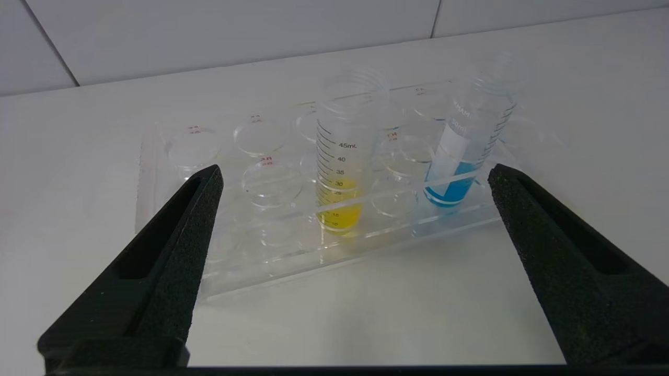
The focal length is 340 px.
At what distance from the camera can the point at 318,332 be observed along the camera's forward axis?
0.651 feet

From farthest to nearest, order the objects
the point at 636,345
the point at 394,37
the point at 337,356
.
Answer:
the point at 394,37, the point at 337,356, the point at 636,345

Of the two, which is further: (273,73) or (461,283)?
(273,73)

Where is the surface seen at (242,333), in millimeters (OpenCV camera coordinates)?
(-52, 87, 197)

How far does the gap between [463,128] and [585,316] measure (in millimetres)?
116

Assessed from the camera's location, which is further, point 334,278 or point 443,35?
point 443,35

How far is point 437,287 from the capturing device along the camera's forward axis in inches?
8.58

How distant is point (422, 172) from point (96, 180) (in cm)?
25.9

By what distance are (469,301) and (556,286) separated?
0.466 ft

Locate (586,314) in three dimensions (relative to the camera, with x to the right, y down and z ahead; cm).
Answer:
(5.5, 2.8, 7.2)

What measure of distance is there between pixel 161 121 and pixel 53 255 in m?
0.138

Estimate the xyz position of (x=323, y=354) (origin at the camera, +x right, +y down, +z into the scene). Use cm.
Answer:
(-0.4, 9.6, 19.1)

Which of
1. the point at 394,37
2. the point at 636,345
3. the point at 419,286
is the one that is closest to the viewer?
the point at 636,345

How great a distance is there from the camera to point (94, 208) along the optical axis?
0.812ft

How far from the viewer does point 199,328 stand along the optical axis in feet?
0.648

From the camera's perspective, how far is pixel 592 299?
0.232 feet

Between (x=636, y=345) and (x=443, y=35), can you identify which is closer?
(x=636, y=345)

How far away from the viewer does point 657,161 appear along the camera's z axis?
298 mm

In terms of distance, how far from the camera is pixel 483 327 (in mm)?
203

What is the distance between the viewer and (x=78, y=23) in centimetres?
30.0

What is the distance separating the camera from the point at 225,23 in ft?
1.108

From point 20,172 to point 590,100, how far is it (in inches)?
21.03
